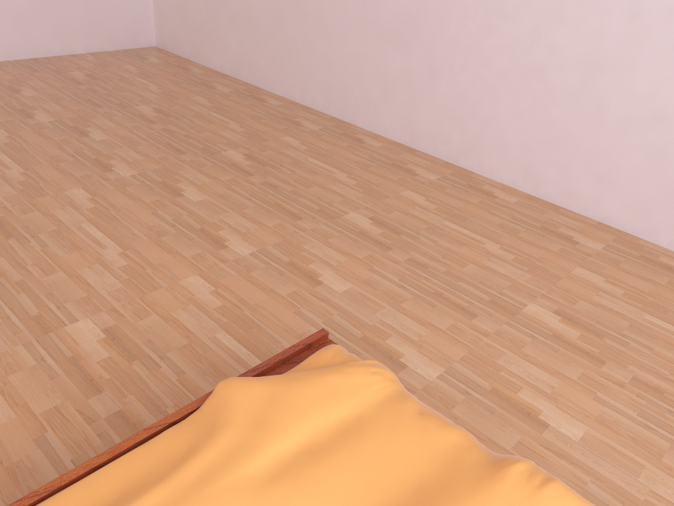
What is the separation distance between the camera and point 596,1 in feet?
7.47

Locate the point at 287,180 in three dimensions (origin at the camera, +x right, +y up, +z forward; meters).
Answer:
(-0.22, 0.32, 2.61)

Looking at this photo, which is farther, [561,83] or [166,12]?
[166,12]

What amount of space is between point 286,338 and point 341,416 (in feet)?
2.23

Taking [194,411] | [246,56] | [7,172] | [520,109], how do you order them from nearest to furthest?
[194,411] → [7,172] → [520,109] → [246,56]

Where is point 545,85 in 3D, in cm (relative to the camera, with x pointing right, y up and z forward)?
(90, 72, 252)

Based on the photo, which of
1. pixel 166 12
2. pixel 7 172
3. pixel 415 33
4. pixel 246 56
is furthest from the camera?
pixel 166 12

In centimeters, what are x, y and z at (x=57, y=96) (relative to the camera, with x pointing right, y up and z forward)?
(-159, 89, 332)

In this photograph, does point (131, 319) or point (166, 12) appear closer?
point (131, 319)

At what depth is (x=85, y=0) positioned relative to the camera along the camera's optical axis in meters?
4.04

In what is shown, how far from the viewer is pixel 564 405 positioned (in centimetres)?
154

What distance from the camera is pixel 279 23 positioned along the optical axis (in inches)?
139

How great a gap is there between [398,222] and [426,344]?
76 cm

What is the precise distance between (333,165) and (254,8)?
147 centimetres

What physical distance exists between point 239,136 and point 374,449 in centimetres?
236

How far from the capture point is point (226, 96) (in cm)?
361

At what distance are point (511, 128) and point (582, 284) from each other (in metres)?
0.92

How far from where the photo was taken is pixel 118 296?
1774 mm

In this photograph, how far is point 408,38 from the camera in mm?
2928

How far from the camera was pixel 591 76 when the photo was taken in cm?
238

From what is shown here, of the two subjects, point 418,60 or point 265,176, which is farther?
point 418,60

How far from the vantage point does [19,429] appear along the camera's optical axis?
4.33 feet

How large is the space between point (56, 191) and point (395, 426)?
188cm
